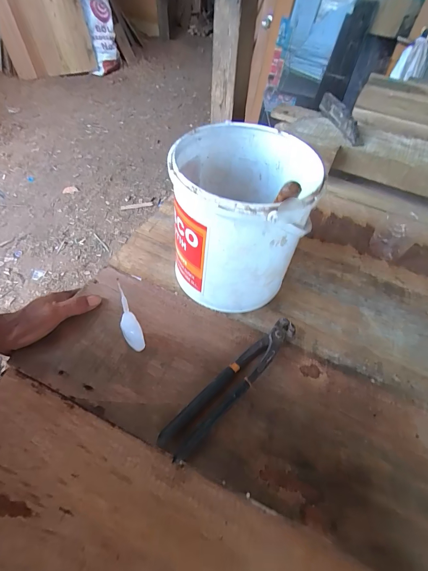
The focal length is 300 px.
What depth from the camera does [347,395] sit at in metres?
0.382

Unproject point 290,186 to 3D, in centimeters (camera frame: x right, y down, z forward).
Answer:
(8.5, -11.1, 34.0)

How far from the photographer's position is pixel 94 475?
1.031 feet

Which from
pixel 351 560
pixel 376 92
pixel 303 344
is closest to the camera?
pixel 351 560

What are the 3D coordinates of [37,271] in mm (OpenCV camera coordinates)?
(-880, -70, 1515)

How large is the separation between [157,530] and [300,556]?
13.6 centimetres

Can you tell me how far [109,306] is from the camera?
433mm

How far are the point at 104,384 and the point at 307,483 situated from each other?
9.93 inches

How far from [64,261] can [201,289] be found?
1404mm

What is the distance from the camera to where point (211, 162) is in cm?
42.5

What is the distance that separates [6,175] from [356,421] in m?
2.517

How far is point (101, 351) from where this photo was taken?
392 millimetres

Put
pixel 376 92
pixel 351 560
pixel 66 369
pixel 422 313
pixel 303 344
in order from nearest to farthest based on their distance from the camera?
pixel 351 560 → pixel 66 369 → pixel 303 344 → pixel 422 313 → pixel 376 92

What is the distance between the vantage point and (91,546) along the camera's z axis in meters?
0.280

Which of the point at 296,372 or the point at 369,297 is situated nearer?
the point at 296,372

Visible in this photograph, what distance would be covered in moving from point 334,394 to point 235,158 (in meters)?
0.341

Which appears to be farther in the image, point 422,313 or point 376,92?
point 376,92

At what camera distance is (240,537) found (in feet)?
0.948

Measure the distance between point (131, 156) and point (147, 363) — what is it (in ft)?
7.506

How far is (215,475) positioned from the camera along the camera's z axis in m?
0.317

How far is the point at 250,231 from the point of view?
1.040 feet

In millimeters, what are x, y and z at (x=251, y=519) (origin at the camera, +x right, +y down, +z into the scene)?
(37, 230, 298)

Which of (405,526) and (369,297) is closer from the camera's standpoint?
(405,526)
